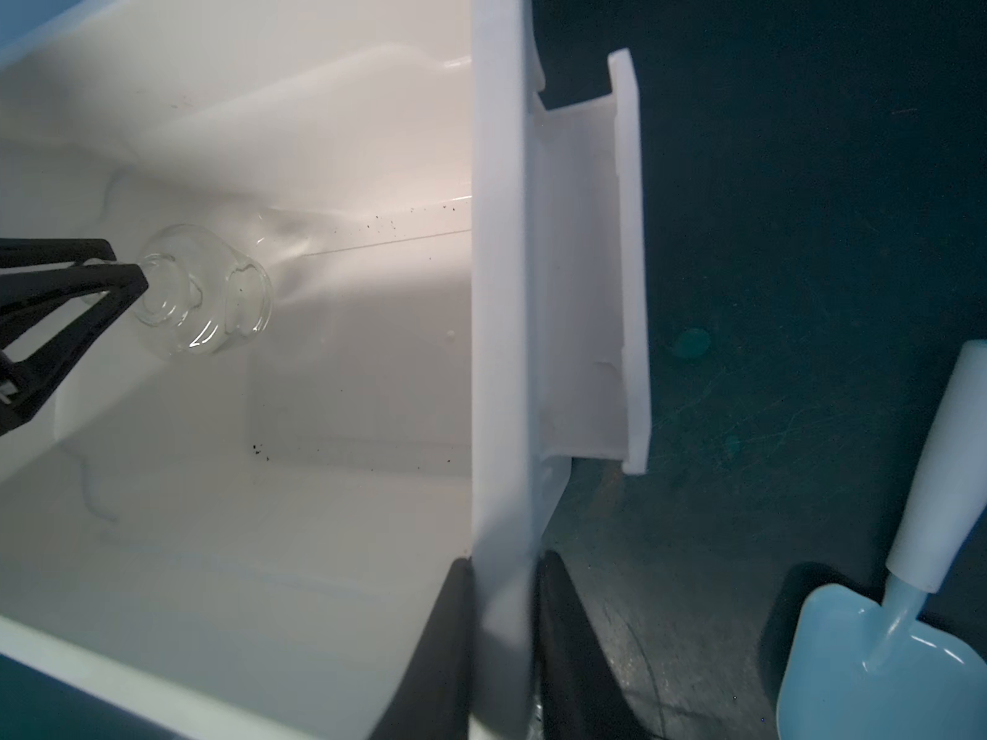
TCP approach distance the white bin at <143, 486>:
0.147m
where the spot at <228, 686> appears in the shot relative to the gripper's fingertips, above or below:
below
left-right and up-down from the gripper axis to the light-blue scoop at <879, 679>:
right 0.176m; down 0.130m
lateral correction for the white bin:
left
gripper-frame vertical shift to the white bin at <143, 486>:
down 0.121m
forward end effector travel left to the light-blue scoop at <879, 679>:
0.041m
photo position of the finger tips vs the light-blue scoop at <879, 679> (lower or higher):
higher
